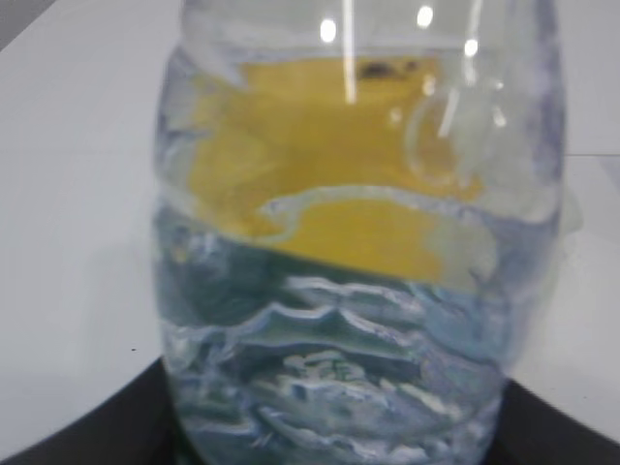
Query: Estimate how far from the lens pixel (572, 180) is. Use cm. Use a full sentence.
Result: Pixel (572, 180) appears at a camera distance of 38.4 cm.
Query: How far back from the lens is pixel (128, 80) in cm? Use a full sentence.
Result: Pixel (128, 80) is at a depth of 51.3 cm.
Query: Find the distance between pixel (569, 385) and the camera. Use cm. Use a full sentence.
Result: Judging by eye, pixel (569, 385) is 25.5 cm from the camera.
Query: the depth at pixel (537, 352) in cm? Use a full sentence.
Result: Looking through the camera, pixel (537, 352) is about 27.0 cm away.
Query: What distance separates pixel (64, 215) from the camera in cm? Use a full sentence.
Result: From the lens, pixel (64, 215) is about 35.6 cm away.
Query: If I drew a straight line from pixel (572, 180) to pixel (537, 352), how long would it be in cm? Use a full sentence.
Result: The distance of pixel (572, 180) from pixel (537, 352) is about 17.6 cm.
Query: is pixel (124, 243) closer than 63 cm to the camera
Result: Yep
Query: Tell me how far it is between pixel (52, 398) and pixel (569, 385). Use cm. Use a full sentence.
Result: The straight-line distance between pixel (52, 398) and pixel (569, 385) is 27.1 cm.
